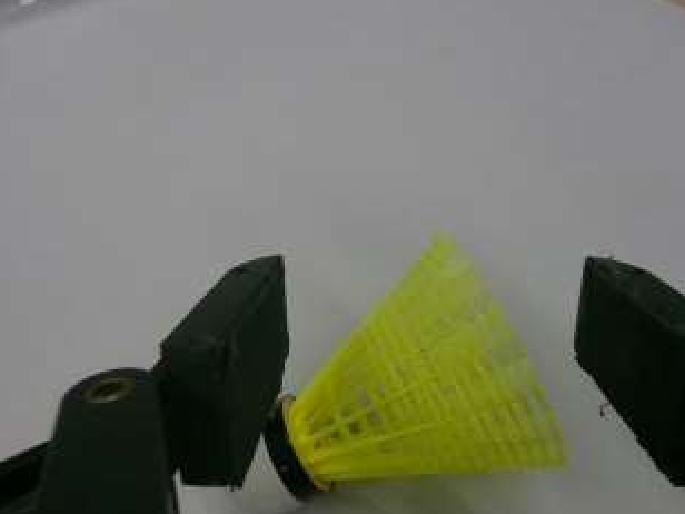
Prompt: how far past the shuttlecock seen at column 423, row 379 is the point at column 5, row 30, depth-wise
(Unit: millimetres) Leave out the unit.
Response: 145

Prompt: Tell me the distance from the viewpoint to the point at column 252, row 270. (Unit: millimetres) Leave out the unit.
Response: 93

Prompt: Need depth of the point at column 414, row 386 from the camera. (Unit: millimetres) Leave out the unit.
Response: 103

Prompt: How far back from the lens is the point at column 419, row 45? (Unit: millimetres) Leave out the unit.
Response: 240

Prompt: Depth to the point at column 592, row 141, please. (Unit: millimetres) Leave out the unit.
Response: 203

